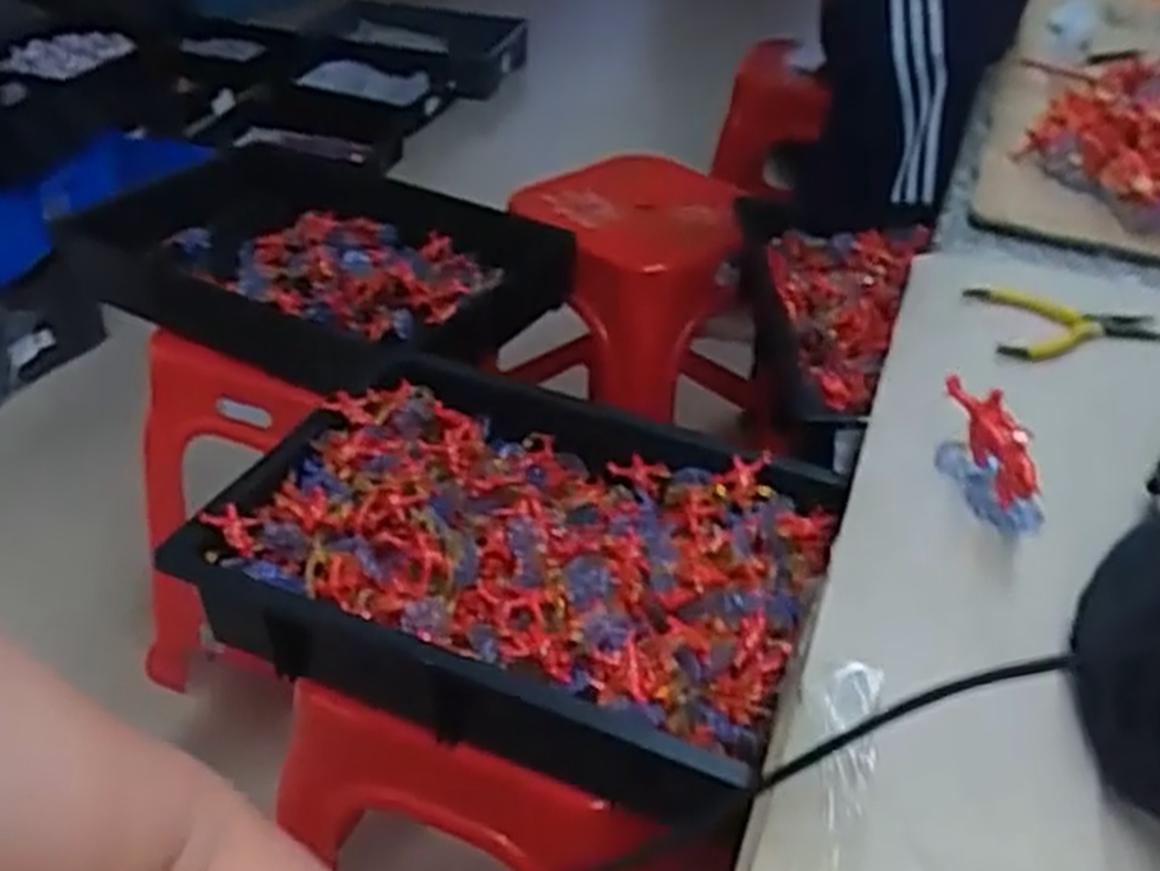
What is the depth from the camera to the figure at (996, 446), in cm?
56.6
